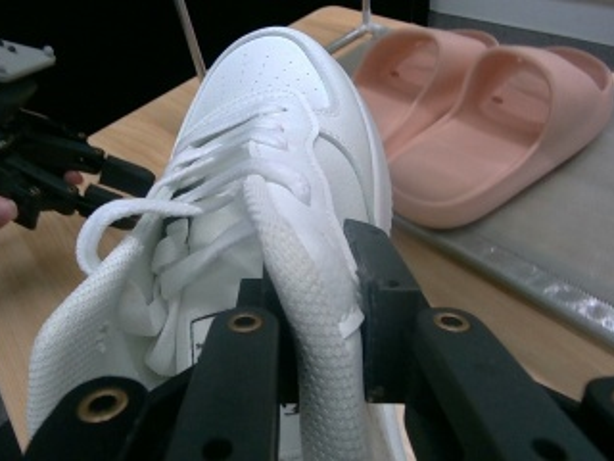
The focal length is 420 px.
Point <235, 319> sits 7.2 centimeters from the camera.
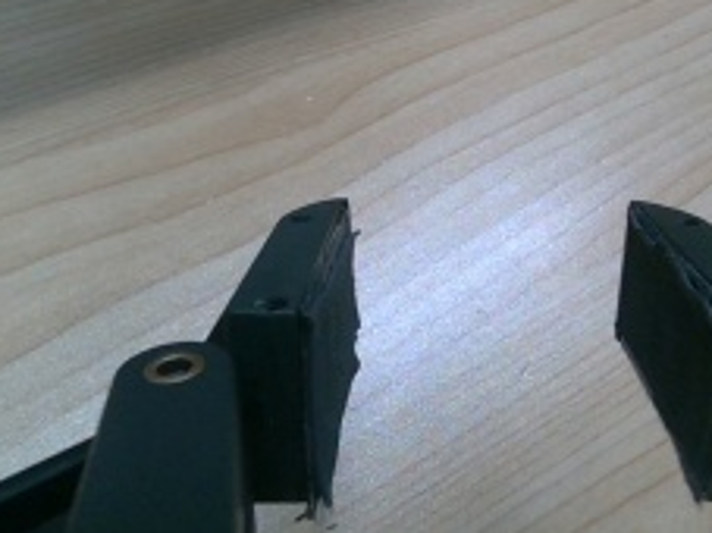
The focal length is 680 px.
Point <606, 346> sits 15.3 centimeters from the camera.
